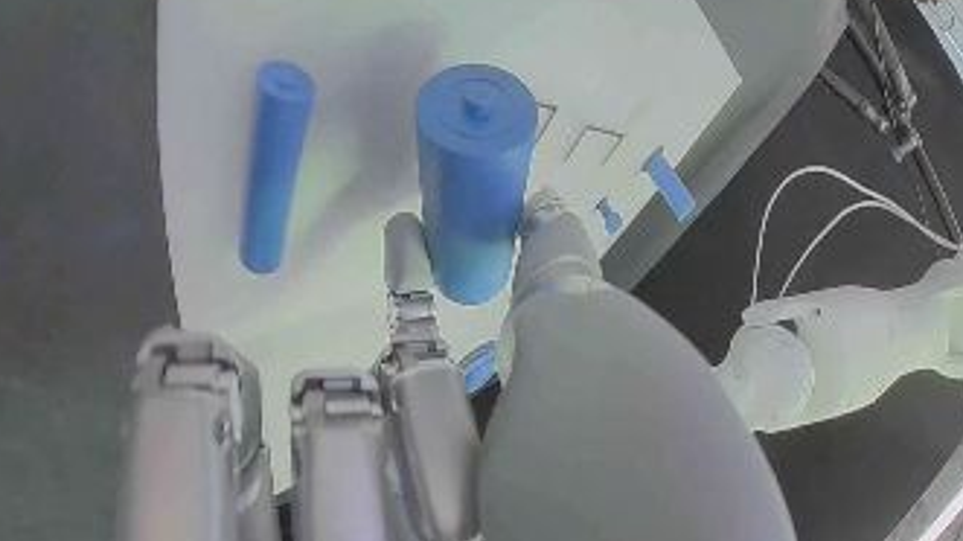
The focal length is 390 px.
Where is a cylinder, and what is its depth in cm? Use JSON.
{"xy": [280, 94], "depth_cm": 7.5}
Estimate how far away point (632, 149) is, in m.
0.247
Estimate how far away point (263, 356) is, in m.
0.161
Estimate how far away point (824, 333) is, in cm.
31.6
